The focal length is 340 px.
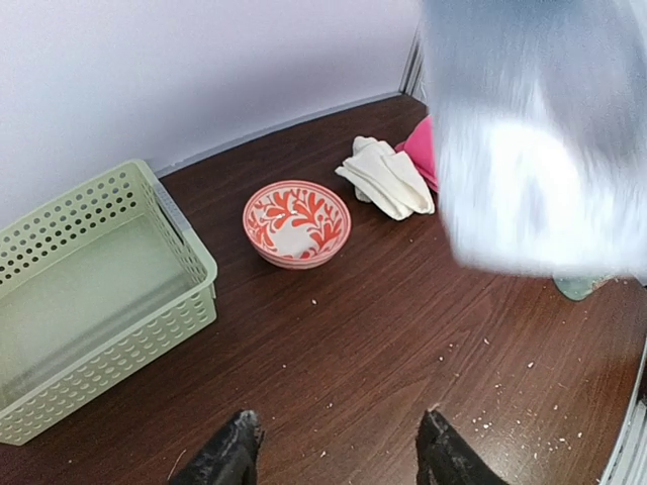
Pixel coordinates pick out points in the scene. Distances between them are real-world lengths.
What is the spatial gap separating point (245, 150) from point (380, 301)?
1.028 ft

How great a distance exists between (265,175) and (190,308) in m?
0.253

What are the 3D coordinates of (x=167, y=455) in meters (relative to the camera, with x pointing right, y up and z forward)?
(-0.147, -0.181, 0.243)

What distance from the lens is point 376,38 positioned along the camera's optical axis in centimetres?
58.1

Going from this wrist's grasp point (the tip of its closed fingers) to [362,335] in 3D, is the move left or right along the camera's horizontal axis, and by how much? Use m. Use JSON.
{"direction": "right", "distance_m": 0.031}

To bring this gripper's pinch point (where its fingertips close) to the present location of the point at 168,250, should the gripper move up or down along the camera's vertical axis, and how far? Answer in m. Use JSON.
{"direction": "up", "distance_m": 0.056}

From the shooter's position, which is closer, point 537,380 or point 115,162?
point 537,380

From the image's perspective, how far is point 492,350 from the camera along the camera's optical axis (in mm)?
357

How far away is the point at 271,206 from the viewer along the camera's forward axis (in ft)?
1.275

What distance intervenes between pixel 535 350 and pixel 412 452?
207mm

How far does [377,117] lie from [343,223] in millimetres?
353

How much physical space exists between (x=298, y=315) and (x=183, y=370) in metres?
0.131

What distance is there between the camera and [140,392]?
0.272 m

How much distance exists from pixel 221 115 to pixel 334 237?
11.33 inches

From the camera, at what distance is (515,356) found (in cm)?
35.4

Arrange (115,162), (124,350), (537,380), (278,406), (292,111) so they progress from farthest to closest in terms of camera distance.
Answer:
(292,111) > (115,162) > (537,380) > (278,406) > (124,350)

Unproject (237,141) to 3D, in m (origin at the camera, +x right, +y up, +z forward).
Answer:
(-0.155, 0.180, 0.521)

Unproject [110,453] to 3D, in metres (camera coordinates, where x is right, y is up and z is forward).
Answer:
(-0.203, -0.184, 0.230)

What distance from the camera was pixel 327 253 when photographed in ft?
1.102

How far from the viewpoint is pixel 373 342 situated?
13.58 inches

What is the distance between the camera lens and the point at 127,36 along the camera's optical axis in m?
0.301

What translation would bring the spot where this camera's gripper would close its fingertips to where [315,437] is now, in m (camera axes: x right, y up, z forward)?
(-0.016, -0.114, 0.185)

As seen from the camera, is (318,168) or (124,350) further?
(318,168)

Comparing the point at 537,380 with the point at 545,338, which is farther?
the point at 545,338

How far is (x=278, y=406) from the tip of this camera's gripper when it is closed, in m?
0.222

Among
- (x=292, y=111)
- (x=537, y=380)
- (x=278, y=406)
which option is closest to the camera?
(x=278, y=406)

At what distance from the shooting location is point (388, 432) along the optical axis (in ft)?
0.946
